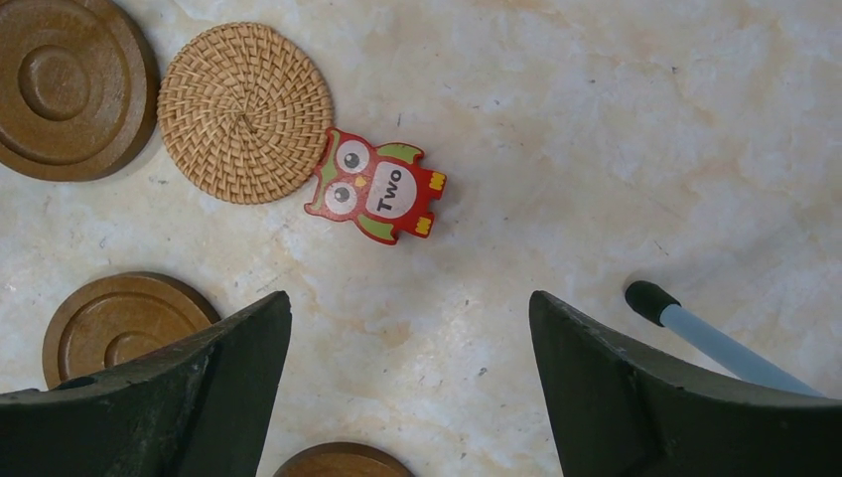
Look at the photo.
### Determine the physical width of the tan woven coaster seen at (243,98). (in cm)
10.0 cm

